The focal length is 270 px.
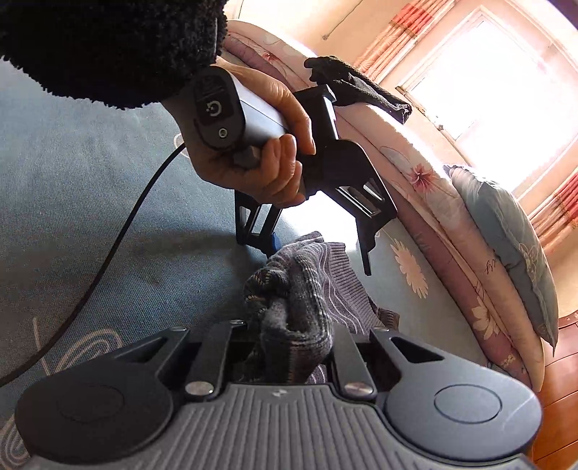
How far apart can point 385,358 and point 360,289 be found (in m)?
0.28

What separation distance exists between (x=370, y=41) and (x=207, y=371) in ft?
8.76

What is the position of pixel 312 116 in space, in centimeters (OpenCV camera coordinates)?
(2.9, -11.8, 22.1)

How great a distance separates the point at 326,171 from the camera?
0.757 ft

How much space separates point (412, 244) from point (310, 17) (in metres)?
1.98

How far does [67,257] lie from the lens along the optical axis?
0.517ft

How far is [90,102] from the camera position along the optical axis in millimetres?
258

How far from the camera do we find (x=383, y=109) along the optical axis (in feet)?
2.41

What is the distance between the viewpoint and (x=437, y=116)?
73.38 inches

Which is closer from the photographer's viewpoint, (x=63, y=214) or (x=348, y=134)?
(x=63, y=214)

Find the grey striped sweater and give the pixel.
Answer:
(307,282)

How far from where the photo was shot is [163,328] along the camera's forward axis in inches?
7.16

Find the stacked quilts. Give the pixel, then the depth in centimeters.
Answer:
(426, 188), 66.0 centimeters

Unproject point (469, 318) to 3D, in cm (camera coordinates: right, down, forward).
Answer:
(58.5, 21.8, 65.7)

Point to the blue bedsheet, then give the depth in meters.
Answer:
(90,216), 0.189 meters

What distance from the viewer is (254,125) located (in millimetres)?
149

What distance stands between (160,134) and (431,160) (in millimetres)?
743

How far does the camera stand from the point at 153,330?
0.18 meters

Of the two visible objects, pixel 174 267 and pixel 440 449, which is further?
pixel 174 267

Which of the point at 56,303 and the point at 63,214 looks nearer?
the point at 56,303
